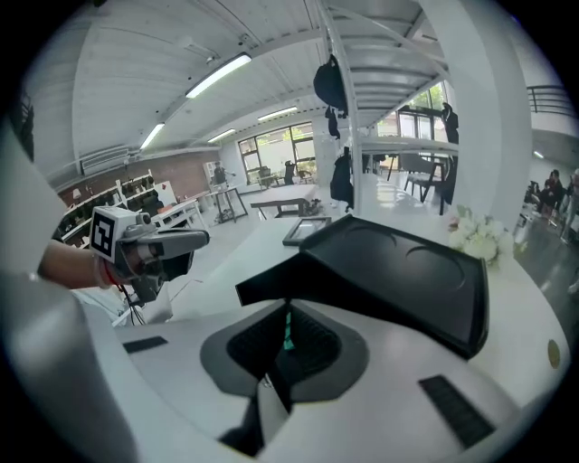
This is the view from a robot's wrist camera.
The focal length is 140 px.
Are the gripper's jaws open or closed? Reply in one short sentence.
The gripper's jaws look closed on the edge of the black tray.
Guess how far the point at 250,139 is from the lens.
The depth at the point at 250,139 is 462 cm.
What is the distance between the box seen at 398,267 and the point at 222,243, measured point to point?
The 3D distance between the box seen at 398,267 and the point at 222,243 comes to 243 cm.
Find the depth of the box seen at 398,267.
Looking through the camera, the box seen at 398,267 is about 14 cm away.
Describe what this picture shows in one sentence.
A wide-angle view from a gripper shows a black tray over a white table, with white flowers, another hand-held device on the left, and a bright workspace with desks and chairs behind.
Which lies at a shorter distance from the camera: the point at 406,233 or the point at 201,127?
Between the point at 406,233 and the point at 201,127, the lens is nearest to the point at 406,233.
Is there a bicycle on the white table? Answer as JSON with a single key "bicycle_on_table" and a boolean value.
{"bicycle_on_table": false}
